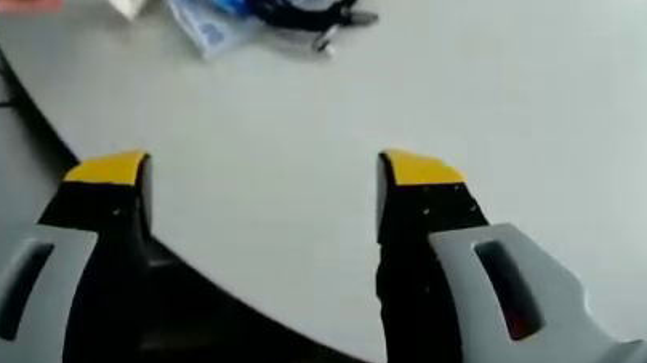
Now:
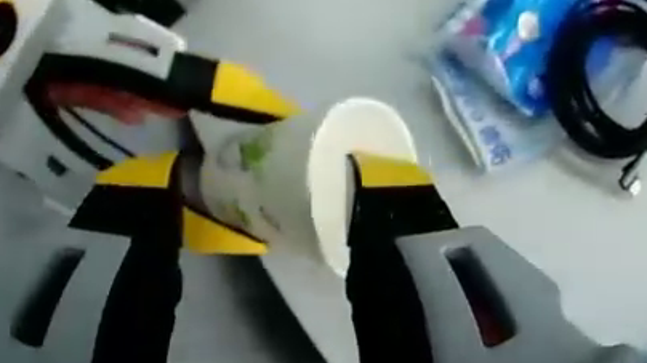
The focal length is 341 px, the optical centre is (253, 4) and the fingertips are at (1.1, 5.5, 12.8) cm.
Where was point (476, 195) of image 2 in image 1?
[203, 69]
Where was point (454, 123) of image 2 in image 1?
[181, 24]
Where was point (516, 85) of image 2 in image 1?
out of view
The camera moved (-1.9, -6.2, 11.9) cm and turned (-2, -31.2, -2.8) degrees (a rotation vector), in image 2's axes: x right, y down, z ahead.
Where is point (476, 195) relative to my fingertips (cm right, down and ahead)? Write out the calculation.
In image 1: (203, 69)
Lens distortion: too large to triangulate
Depth by eye ≈ 13.9 cm
Right of the camera ≈ 12.6 cm
Down from the camera ≈ 10.9 cm
From the fingertips = (right, down, depth) - fingertips = (12.6, 10.9, 13.9) - (1.1, 5.5, 12.8) = (11.5, 5.4, 1.1) cm
Would closing now pinch that exact spot? no
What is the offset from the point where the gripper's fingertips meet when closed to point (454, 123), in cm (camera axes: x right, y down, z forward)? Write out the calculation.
In image 1: (181, 24)
Lens distortion: too large to triangulate
Depth by eye ≈ 16.5 cm
Right of the camera ≈ 11.7 cm
Down from the camera ≈ 7.0 cm
From the fingertips = (right, down, depth) - fingertips = (11.7, 7.0, 16.5) - (1.1, 5.5, 12.8) = (10.6, 1.5, 3.7) cm
Would closing now pinch that exact spot? no
